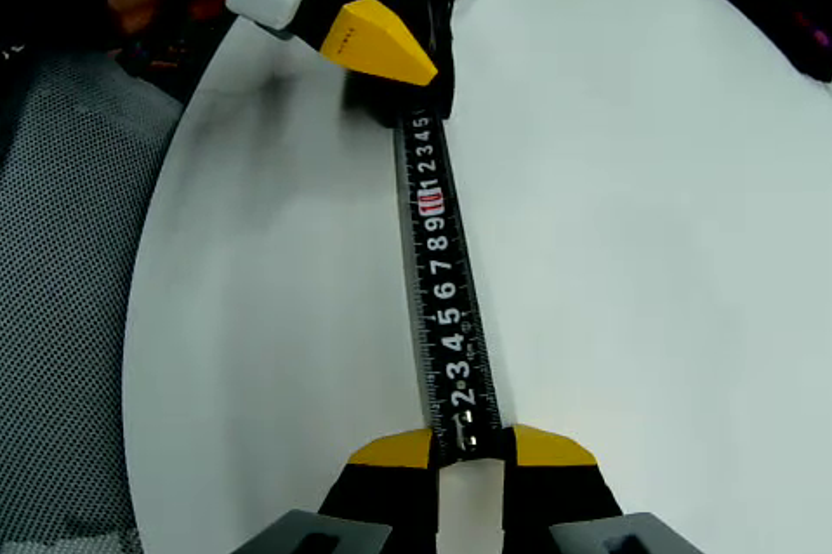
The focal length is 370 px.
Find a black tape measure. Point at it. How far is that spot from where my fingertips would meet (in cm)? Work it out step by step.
Where the fingertips would meet: pixel (483, 415), depth ≈ 12.5 cm
Black tape measure: pixel (452, 351), depth ≈ 11.7 cm
Ahead = object depth − fingertip depth = 11.7 − 12.5 = -0.8 cm
Right of the fingertips ≈ -1.1 cm
Down from the fingertips ≈ -2.8 cm
Straight-line distance = √(ahead² + right² + down²) = √((-0.8)² + (-1.1)² + (-2.8)²) = 3.1 cm
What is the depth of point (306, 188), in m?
0.17
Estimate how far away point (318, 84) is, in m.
0.21
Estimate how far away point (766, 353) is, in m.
0.13
